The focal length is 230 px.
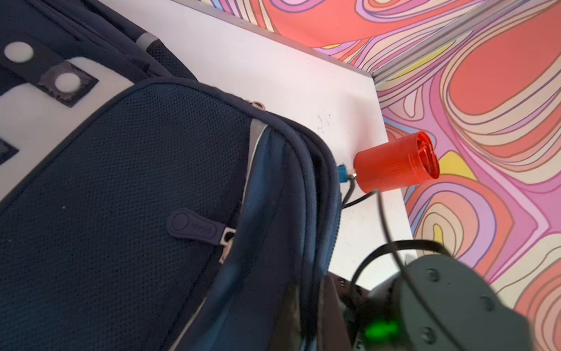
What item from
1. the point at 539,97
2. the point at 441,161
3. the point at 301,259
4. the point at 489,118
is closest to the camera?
the point at 301,259

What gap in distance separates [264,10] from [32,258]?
48.5cm

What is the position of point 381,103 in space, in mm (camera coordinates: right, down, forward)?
(351, -234, 773)

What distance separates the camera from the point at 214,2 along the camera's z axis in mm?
423

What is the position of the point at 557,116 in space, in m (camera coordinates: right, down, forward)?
(0.600, -0.120, 0.456)

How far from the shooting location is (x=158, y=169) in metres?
0.173

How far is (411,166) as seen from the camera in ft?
1.458

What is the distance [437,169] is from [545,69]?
32.1 centimetres

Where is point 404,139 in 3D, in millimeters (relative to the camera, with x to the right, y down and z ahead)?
(260, -70, 466)

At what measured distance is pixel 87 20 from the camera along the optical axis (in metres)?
0.277

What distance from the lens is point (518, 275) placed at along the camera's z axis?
1.711 ft

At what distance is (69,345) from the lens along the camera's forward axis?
0.159 metres

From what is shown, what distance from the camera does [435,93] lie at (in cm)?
63.9

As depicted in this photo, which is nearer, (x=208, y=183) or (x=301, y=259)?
(x=301, y=259)

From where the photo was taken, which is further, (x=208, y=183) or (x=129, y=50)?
(x=129, y=50)

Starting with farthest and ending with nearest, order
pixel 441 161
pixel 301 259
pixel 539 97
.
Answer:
pixel 441 161 > pixel 539 97 > pixel 301 259

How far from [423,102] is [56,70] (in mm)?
792

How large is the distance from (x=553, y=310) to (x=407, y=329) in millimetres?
686

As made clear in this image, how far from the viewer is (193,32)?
15.04 inches

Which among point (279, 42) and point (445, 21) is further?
point (445, 21)

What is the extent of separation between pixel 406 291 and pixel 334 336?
7.5 cm

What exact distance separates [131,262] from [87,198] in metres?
0.055

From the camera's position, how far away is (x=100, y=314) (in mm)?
161
